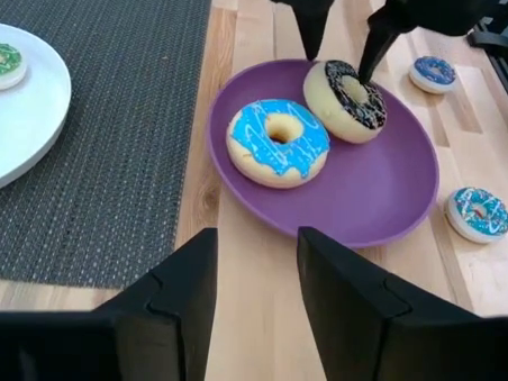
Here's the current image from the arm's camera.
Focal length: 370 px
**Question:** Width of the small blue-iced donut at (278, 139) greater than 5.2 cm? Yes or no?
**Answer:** Yes

